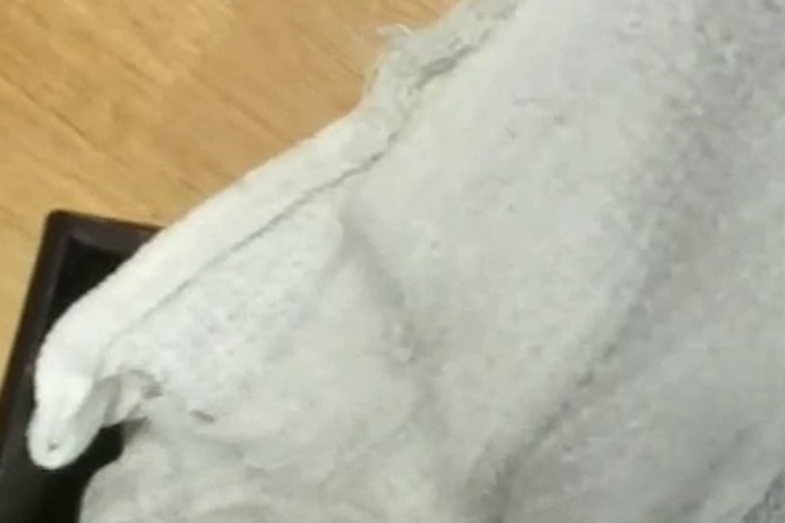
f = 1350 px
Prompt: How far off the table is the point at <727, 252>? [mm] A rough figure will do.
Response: 178

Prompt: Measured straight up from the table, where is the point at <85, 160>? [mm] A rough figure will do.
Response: 0

